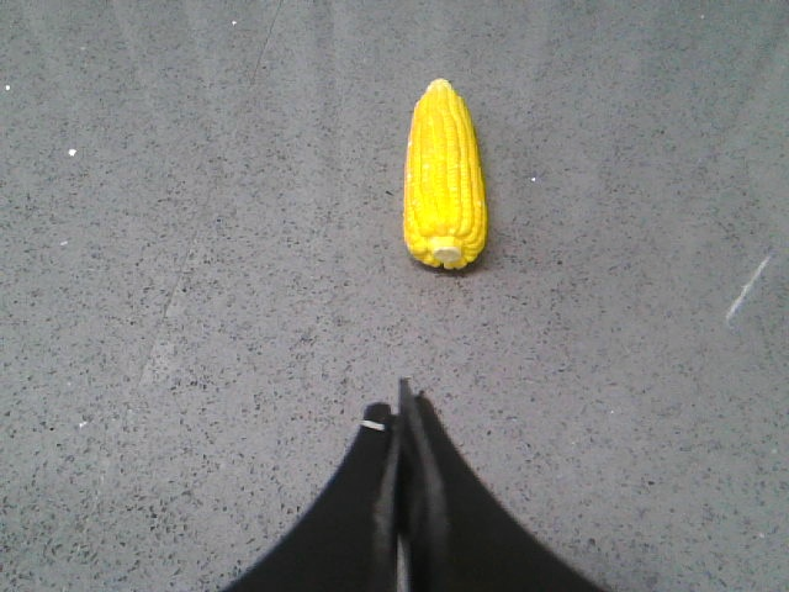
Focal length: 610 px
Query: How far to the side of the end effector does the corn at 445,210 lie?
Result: right by 0.027 metres
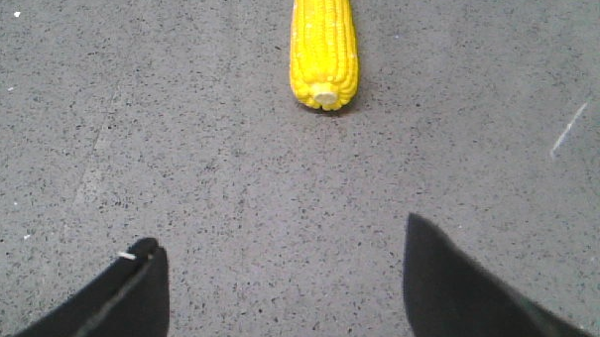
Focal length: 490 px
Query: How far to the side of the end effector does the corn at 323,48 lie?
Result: right by 0.027 metres
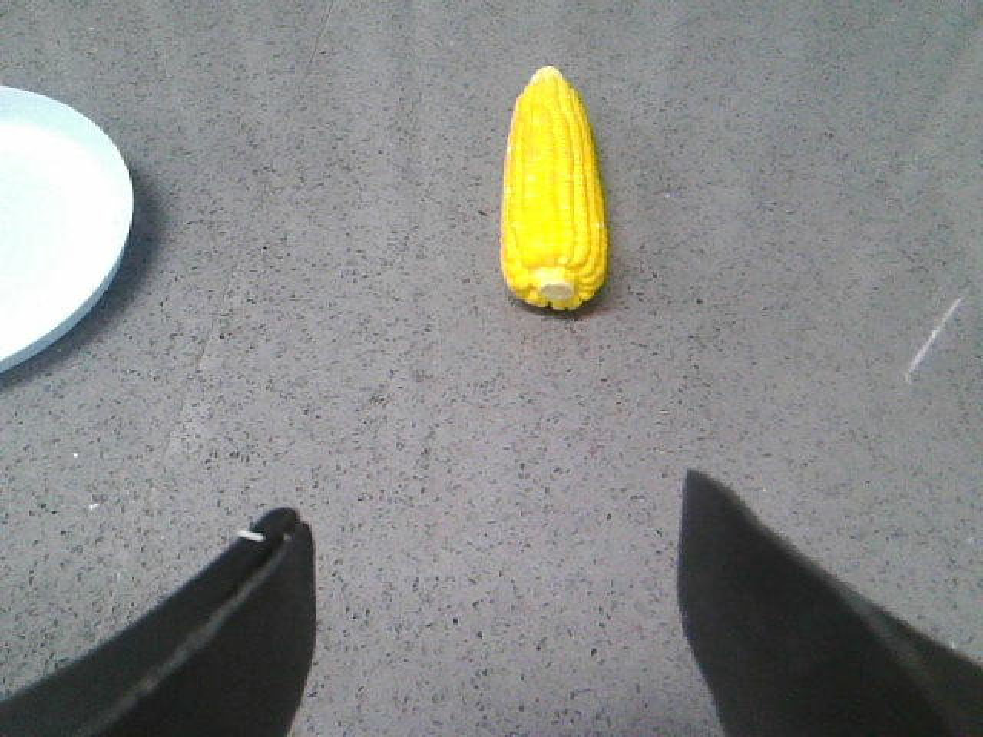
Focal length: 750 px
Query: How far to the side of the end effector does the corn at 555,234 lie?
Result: right by 0.027 metres
